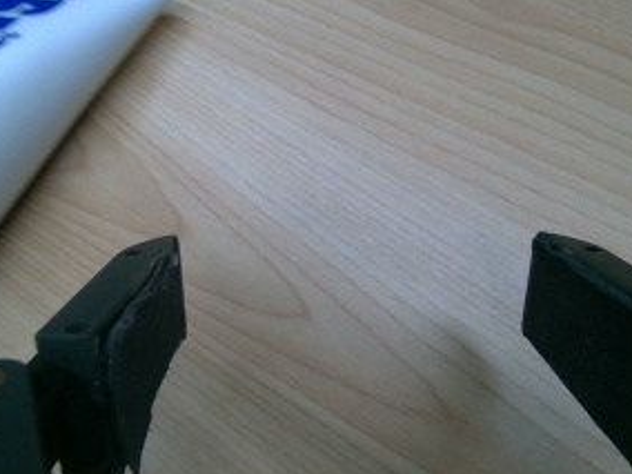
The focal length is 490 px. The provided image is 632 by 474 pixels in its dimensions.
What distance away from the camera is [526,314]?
9.8 cm

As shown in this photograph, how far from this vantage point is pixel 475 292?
0.123 metres

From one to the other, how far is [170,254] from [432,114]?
9.4 cm

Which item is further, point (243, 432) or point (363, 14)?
point (363, 14)

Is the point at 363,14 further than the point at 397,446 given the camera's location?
Yes

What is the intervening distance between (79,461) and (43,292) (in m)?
0.070

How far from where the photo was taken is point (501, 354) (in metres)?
0.116

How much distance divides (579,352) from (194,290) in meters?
0.085

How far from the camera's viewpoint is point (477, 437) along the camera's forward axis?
0.109 meters

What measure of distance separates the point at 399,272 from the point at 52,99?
0.326 ft

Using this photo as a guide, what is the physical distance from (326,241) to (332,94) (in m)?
0.049

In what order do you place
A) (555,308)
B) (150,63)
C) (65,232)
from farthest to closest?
(150,63)
(65,232)
(555,308)

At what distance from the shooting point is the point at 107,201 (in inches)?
5.17

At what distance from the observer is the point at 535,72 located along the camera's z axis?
0.501ft

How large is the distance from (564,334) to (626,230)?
6.6 cm

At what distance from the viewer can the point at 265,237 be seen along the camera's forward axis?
128mm

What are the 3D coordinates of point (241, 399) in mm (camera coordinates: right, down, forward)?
(-17, 37, 111)

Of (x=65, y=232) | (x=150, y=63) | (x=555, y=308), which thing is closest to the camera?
(x=555, y=308)

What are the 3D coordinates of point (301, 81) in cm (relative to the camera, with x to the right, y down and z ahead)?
(-0.4, -4.9, 15.0)

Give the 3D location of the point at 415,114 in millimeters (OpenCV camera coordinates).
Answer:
(30, -37, 145)

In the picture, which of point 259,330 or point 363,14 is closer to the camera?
point 259,330

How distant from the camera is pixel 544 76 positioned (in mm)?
152

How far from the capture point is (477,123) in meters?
0.144
